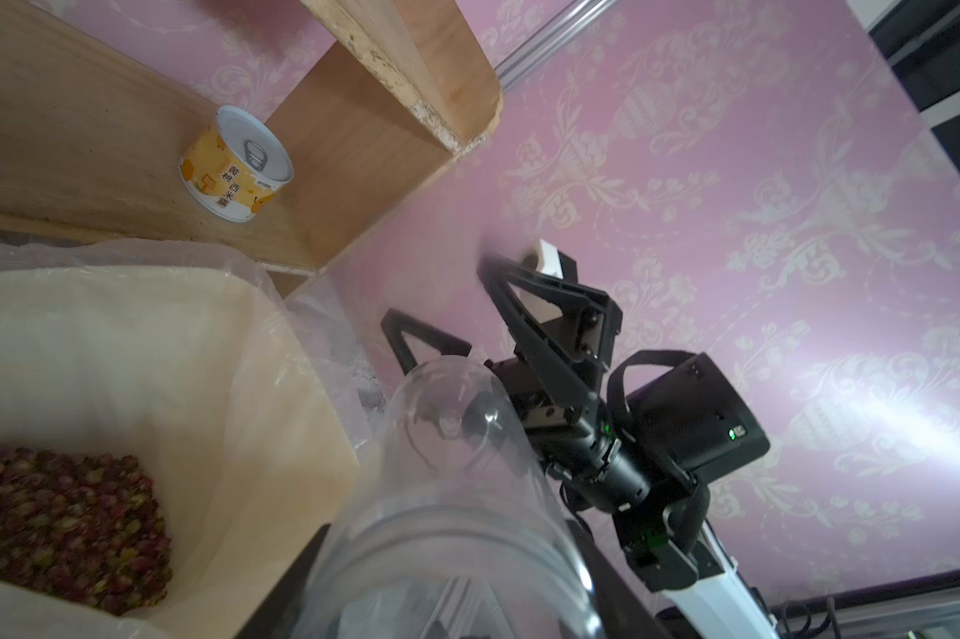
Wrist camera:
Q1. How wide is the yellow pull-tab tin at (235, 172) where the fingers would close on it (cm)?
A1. 9.4 cm

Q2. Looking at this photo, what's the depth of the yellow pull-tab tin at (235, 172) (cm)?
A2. 32.5 cm

